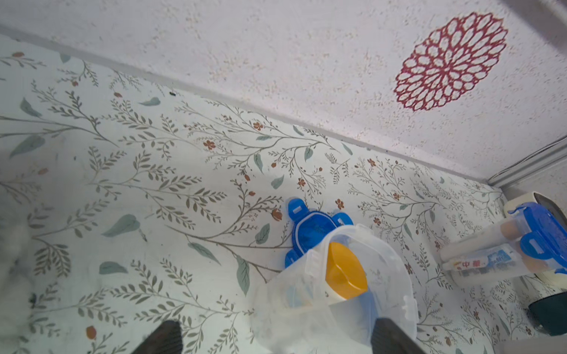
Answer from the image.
1. Quick one: depth of the blue lid located at (311, 229) in millimeters? Return JSON.
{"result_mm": 328}
2. Not the pixel distance, the real one: how far is point (300, 117) from the blue lid located at (311, 229) in millimeters? Return JSON.
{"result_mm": 216}
3. Give me the depth of point (550, 259). (in millimeters) Return JSON.
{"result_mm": 312}
4. distance from camera to point (31, 275) in millimeters? Return JSON.
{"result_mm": 197}
